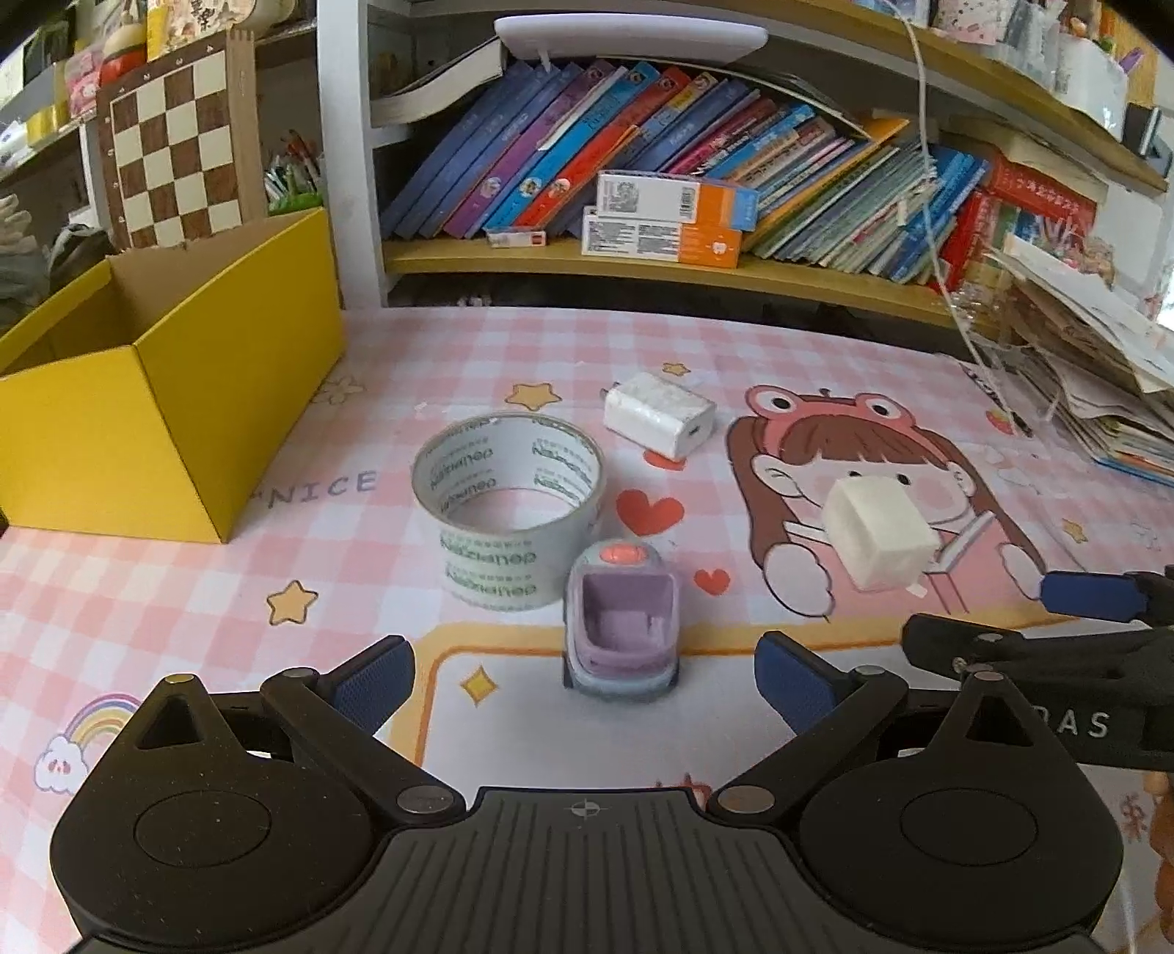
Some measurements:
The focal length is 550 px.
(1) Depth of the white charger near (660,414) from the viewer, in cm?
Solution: 29.4 centimetres
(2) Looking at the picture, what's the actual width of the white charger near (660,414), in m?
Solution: 0.063 metres
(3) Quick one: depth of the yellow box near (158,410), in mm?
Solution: 180 millimetres
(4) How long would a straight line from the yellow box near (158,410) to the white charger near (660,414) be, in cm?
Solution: 25.3 centimetres
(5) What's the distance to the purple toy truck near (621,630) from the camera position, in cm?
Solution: 18.9 centimetres
